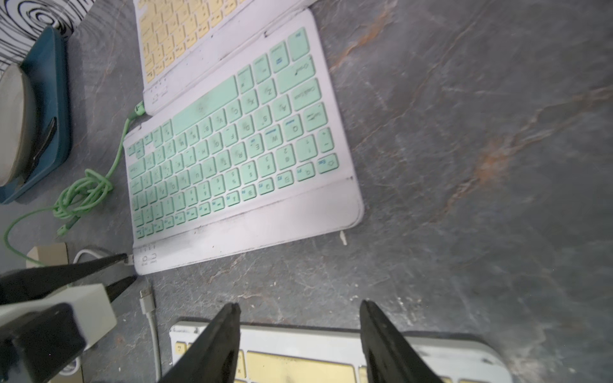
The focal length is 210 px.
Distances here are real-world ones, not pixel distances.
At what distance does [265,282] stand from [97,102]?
33.5 cm

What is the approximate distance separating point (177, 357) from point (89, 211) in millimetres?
230

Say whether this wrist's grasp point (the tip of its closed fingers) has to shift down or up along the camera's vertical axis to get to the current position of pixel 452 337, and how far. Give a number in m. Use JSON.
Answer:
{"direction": "down", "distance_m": 0.020}

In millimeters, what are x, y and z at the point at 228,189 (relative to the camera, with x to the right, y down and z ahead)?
(-59, -1, 174)

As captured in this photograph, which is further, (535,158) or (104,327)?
(104,327)

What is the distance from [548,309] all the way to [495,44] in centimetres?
11.9

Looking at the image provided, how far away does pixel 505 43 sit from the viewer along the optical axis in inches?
4.15

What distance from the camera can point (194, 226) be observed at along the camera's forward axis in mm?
191

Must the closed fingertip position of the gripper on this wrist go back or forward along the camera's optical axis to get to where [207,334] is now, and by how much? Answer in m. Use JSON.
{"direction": "back", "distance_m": 0.022}

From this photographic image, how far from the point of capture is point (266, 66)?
0.162 meters

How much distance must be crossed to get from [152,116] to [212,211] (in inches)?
5.15

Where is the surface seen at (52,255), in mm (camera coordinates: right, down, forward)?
(-351, 86, 302)

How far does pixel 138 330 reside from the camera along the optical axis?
23.1 cm

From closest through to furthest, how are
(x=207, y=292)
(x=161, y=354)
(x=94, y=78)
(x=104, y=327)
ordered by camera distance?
(x=104, y=327)
(x=207, y=292)
(x=161, y=354)
(x=94, y=78)

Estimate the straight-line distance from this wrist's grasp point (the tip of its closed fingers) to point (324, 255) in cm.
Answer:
5.0

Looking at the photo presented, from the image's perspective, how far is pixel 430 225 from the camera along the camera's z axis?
116 millimetres

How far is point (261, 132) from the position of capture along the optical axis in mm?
164

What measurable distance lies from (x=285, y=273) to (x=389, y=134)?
0.110 meters

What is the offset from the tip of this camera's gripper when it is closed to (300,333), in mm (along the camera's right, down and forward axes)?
(0, 38, 48)

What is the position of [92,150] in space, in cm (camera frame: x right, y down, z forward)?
(-28.6, -5.2, 29.5)

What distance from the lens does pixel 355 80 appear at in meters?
0.136

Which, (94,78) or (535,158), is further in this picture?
(94,78)

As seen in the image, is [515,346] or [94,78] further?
[94,78]

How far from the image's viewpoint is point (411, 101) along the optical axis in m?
0.122

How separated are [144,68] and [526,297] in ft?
1.173

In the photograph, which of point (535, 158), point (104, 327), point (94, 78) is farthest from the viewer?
point (94, 78)

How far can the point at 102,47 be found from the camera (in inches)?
11.55
